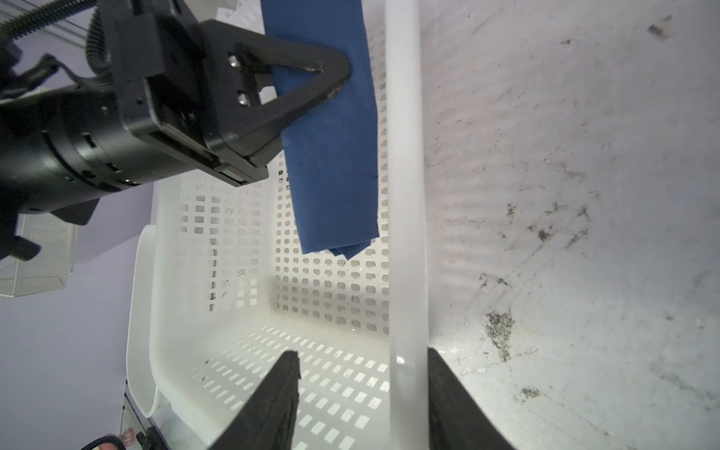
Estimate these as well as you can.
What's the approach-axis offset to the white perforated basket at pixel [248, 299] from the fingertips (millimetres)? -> 161 mm
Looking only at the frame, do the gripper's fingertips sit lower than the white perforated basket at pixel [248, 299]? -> yes
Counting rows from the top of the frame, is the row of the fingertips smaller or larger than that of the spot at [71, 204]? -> larger
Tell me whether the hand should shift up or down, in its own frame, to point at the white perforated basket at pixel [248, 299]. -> down
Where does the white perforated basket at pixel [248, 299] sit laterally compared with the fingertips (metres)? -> 0.121 m to the left
